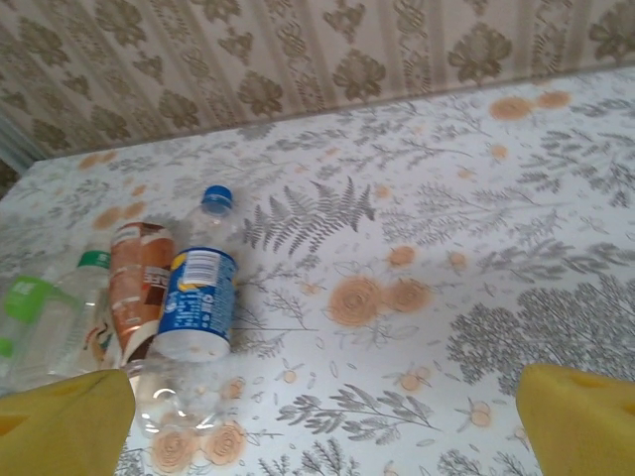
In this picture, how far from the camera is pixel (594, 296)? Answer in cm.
26.3
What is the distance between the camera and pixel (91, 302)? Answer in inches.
13.8
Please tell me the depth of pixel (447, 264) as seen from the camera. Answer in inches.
12.3
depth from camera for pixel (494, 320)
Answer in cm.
27.3
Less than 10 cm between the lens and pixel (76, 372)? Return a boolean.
false
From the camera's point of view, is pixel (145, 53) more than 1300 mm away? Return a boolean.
false
